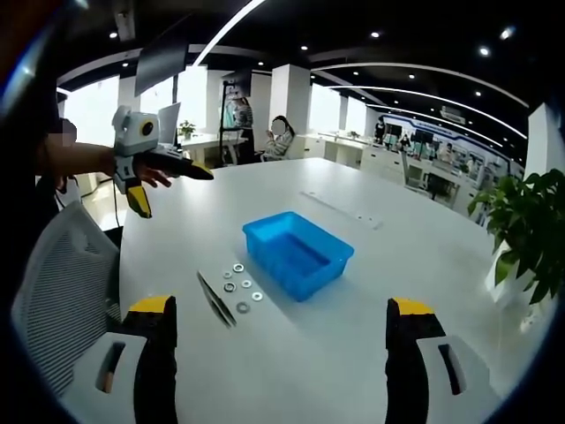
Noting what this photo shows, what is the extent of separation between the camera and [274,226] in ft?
1.243

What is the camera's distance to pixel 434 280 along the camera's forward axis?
280mm

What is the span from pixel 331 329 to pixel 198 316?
0.183 meters

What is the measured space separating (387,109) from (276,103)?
3.887 metres

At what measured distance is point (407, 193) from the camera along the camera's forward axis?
31.11 inches

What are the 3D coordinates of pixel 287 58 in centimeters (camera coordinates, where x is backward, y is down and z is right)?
(-303.7, -346.5, 8.3)

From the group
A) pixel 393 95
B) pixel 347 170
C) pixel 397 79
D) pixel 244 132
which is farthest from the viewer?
pixel 393 95

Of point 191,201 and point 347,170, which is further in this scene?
point 347,170

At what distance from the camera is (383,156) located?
7.372 feet

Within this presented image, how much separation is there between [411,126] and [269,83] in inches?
178.76

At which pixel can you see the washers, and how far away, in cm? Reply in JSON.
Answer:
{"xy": [246, 283], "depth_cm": 27.8}

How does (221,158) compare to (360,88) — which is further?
(360,88)

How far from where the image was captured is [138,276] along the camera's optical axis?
0.247m

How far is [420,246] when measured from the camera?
39.1cm

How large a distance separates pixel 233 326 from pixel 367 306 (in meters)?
0.200

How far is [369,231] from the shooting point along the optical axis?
0.442 meters

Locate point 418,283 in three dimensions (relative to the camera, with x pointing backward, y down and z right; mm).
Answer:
(-279, 133, 263)

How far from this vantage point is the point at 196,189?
0.617 m
